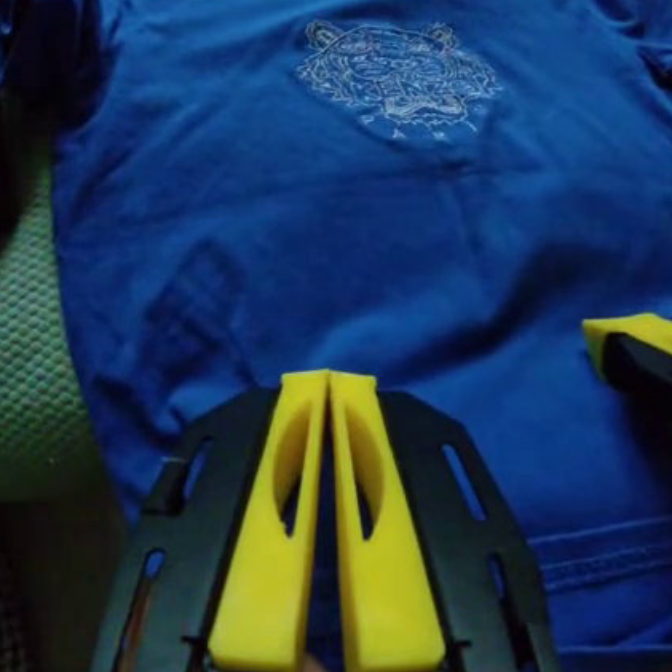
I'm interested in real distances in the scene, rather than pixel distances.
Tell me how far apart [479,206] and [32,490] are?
37.3 cm

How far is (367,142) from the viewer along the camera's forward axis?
0.29m

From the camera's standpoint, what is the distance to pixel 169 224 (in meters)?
0.27

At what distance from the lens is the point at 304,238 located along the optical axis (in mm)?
260

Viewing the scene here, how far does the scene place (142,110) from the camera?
30.0 centimetres

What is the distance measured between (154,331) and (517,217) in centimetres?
22.7

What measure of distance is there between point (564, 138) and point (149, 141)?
0.992 ft

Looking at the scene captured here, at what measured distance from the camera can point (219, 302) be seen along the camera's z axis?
24.9 centimetres

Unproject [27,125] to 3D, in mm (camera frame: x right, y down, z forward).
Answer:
(-253, -185, 305)

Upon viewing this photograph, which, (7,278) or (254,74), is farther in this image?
(254,74)

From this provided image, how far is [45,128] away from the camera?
30.7cm

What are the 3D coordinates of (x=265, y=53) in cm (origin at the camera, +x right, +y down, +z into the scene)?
(-5.5, -22.9, 32.5)

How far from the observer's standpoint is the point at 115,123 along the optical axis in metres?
0.30

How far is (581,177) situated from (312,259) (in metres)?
0.20

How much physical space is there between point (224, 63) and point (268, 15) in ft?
0.24

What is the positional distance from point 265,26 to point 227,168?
16.7 cm

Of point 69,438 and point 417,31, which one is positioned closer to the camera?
point 69,438

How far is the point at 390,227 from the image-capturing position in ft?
0.85

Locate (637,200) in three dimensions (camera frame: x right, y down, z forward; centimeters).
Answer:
(21.6, -10.5, 27.8)

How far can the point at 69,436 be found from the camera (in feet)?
0.88

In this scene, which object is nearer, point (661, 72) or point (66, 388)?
point (66, 388)
